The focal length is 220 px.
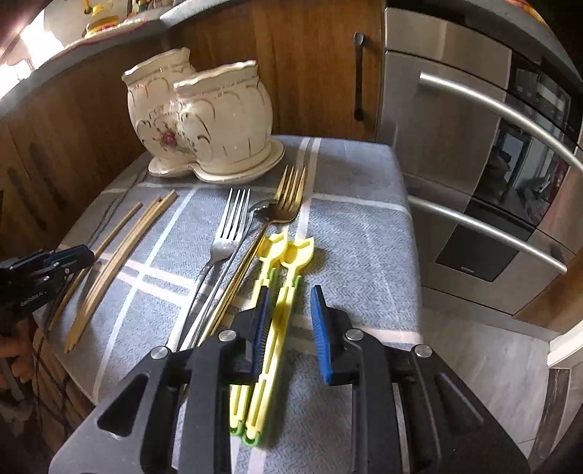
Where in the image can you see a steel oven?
[485, 174]

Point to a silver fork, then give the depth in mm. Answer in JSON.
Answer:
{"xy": [229, 226], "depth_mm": 185}

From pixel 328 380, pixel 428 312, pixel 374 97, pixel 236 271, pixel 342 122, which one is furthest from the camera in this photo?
pixel 428 312

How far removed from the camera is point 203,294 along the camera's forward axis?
146 mm

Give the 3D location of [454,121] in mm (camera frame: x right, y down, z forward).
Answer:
(256, -182, 238)

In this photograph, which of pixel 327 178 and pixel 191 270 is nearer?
pixel 191 270

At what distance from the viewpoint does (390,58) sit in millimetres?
223

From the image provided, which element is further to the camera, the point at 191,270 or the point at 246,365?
the point at 191,270

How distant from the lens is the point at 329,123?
358 mm

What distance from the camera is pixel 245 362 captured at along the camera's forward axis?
6.8 centimetres

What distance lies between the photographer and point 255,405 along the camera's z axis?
9.1cm

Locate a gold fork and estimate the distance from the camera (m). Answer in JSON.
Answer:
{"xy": [288, 197], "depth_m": 0.199}

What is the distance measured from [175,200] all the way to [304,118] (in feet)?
0.915

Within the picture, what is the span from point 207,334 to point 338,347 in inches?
3.41

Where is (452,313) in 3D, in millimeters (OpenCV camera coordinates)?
(521, 235, 547)

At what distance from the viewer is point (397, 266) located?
0.146 metres

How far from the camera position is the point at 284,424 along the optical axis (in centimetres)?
8.8

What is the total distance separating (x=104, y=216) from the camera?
224 millimetres

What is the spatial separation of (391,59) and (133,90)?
338mm

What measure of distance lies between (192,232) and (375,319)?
16.3cm

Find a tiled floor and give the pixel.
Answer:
[485, 364]
